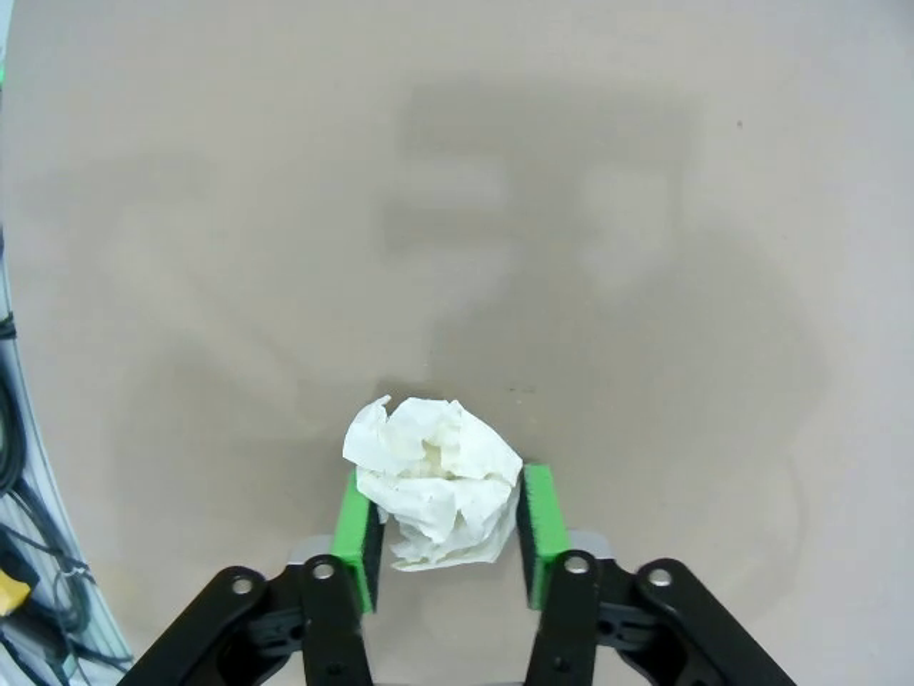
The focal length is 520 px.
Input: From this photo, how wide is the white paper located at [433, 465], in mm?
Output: approximately 41mm
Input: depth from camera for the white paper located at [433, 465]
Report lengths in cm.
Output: approximately 12.9cm
